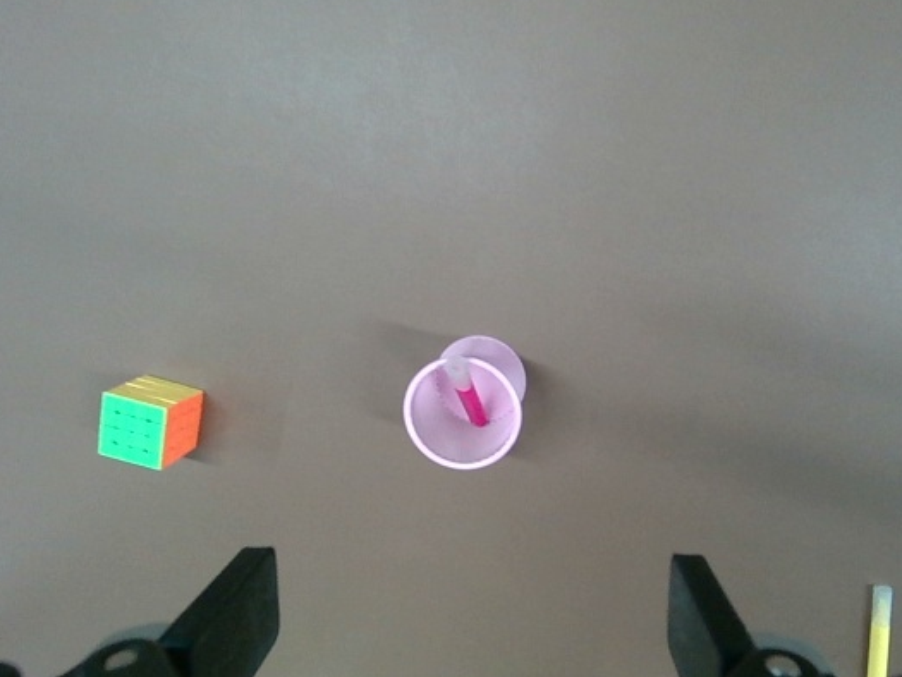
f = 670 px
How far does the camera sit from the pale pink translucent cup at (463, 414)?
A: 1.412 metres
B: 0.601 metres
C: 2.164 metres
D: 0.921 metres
B
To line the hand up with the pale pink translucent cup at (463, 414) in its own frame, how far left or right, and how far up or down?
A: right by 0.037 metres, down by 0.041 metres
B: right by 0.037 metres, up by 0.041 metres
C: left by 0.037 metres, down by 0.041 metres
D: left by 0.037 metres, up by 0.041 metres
C
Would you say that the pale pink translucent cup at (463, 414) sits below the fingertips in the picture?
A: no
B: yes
A
